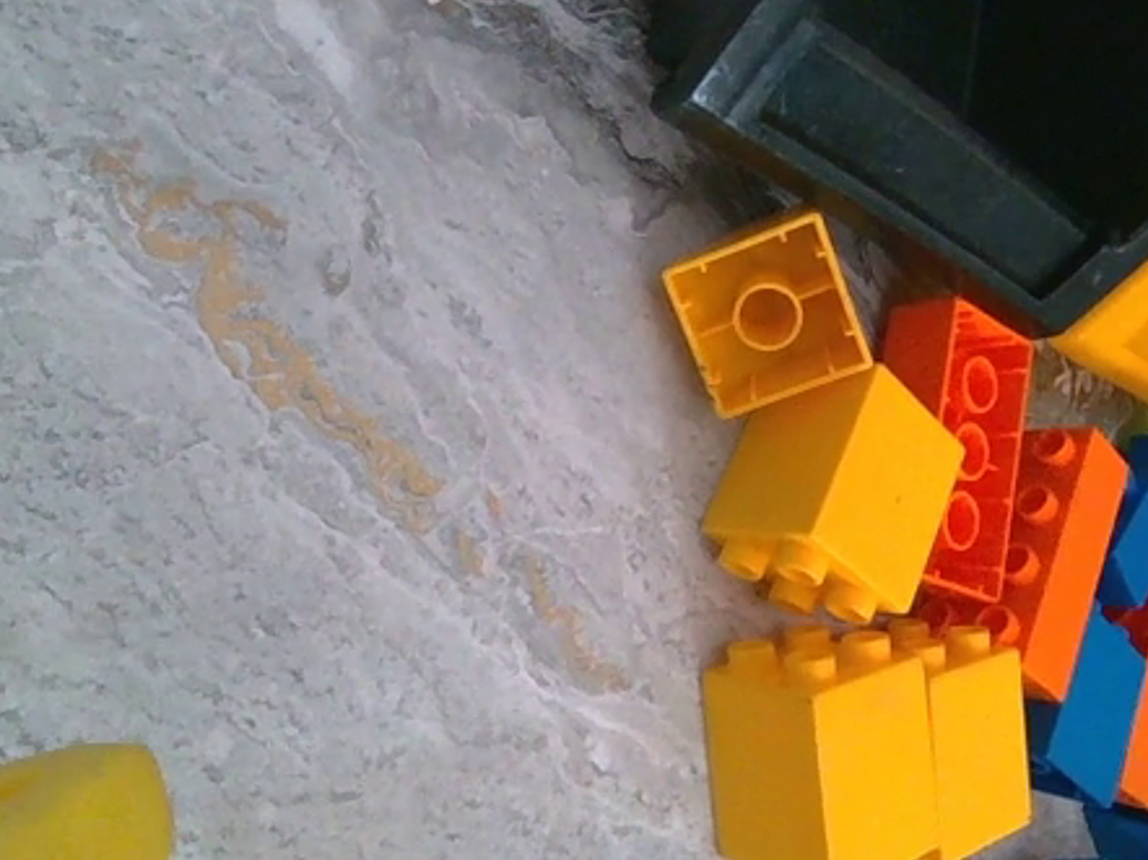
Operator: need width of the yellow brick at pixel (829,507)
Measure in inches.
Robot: 1.7 in.
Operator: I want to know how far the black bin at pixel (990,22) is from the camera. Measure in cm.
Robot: 27.0 cm.
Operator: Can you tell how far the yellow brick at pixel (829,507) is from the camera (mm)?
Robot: 186 mm.
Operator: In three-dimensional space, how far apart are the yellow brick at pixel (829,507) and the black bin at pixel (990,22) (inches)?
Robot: 6.3 in.
